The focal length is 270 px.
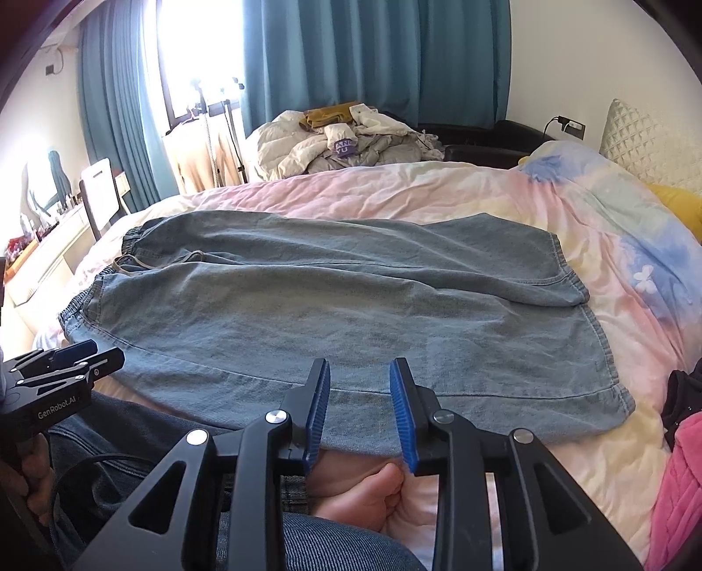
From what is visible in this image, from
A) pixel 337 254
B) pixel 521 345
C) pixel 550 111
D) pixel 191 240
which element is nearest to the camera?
pixel 521 345

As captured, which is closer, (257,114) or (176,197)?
(176,197)

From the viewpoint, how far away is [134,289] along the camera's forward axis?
0.35m

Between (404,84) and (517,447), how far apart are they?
1776 mm

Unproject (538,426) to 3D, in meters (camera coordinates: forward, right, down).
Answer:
(0.209, 0.189, 0.137)

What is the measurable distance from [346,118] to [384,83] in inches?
19.18

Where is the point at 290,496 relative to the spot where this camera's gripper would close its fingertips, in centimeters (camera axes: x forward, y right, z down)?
(6.3, -6.3, 14.9)

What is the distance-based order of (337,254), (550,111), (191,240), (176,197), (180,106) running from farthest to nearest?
(180,106) > (550,111) > (176,197) > (191,240) > (337,254)

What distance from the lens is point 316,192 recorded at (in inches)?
24.92

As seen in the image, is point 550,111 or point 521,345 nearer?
point 521,345

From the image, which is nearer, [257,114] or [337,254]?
[337,254]

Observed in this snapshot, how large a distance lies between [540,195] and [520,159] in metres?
0.49

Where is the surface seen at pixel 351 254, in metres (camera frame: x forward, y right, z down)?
(0.435, -0.010, -0.065)

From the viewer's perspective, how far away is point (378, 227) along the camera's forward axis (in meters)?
0.51

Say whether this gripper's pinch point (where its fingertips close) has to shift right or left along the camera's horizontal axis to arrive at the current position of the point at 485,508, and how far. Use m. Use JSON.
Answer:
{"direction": "right", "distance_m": 0.029}

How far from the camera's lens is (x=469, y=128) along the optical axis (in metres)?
1.43

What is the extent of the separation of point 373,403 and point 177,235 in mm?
535

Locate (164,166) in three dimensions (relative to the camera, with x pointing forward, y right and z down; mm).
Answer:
(1317, -1310, -873)

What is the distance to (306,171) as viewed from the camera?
109.9 cm

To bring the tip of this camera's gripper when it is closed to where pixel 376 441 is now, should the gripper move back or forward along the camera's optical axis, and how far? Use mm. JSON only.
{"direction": "forward", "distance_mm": 95}

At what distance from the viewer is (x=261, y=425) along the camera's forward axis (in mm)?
73

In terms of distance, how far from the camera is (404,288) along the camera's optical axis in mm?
365

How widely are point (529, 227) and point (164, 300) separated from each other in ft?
2.16

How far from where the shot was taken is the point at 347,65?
1128 millimetres

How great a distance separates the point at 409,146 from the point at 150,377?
1278 mm

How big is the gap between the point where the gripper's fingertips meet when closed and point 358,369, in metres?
0.17

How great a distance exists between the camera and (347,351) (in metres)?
0.31
